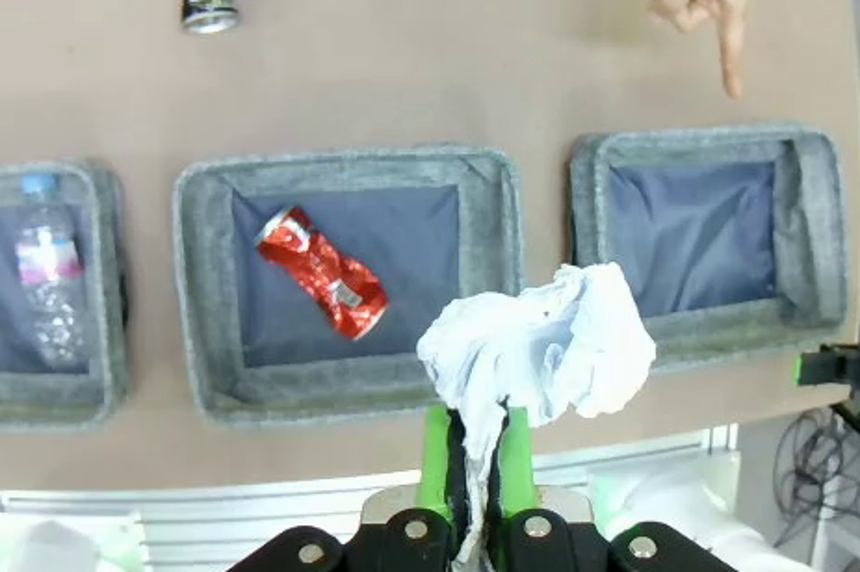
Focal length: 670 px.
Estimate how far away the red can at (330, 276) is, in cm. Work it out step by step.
Actual size: about 12.5 cm
Opposite edges: (272, 217), (375, 322)
Apparent size = sqrt((375 - 272)^2 + (322 - 217)^2) = 147 px
Depth = focal length * actual size / apparent size = 670 * 12.5 / 147 = 57.0 cm
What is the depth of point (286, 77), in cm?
58.5
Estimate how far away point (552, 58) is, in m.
0.632
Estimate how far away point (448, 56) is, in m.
0.612
